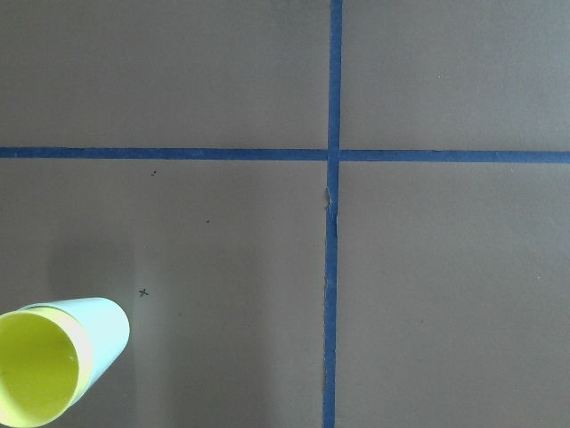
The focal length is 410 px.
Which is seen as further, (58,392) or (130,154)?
(130,154)

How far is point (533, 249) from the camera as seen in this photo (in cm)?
35.0

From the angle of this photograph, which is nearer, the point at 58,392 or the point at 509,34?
the point at 58,392

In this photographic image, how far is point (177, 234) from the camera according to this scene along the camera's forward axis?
36.3cm

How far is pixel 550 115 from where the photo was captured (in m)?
0.350

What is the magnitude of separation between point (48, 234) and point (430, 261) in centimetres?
33.7

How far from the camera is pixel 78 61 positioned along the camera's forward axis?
0.369 meters

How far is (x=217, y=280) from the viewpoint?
14.20 inches

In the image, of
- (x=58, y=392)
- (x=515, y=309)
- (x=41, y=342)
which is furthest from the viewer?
(x=515, y=309)

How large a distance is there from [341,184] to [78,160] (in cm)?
23.5

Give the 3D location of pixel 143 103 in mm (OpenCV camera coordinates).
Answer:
(-127, -97, 366)

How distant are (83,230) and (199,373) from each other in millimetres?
162

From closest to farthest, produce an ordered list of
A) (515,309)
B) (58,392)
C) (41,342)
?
(58,392) < (41,342) < (515,309)

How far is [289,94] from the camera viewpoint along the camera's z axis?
36.1 cm

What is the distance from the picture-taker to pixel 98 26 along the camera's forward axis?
1.211ft

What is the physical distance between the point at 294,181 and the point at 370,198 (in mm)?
67

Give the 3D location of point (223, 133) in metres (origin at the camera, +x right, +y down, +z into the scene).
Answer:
(-0.055, -0.070, 0.363)

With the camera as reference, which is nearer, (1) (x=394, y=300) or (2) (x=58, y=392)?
(2) (x=58, y=392)

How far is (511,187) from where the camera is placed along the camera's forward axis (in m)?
0.351

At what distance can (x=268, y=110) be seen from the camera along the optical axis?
36.1cm

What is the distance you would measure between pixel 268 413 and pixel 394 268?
0.166 metres

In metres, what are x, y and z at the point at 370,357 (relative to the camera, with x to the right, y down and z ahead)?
(0.073, 0.124, 0.354)

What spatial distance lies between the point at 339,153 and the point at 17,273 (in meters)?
0.306
